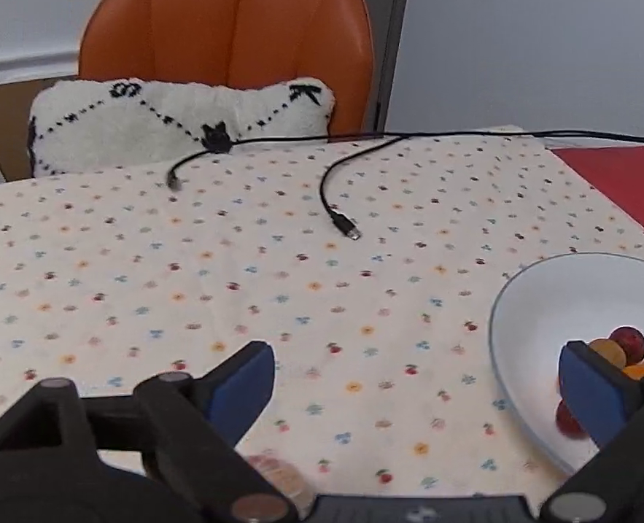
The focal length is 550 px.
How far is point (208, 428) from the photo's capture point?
86 mm

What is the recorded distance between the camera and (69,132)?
0.712 m

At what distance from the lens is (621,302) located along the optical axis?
32.1 cm

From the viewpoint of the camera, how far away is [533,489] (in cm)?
23.5

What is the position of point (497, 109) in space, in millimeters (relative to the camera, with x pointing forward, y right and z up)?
(1325, 449, 396)

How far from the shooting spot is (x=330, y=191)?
0.452 m

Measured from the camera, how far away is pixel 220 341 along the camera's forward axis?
1.010ft

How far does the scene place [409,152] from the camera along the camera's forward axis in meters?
0.527

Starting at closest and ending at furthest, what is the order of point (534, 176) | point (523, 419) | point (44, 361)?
point (523, 419), point (44, 361), point (534, 176)

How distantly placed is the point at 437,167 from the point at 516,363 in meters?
0.271

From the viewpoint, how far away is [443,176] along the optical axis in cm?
49.0

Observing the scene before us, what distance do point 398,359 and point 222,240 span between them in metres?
0.156

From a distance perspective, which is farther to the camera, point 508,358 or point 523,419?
point 508,358

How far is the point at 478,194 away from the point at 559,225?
78 mm

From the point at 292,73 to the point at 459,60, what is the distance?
2.623ft

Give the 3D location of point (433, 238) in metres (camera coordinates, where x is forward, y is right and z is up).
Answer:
(0.405, 0.084, 0.017)

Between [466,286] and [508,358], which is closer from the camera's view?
[508,358]

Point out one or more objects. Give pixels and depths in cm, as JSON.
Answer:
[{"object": "worktop", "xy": [96, 273], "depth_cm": 34.4}]
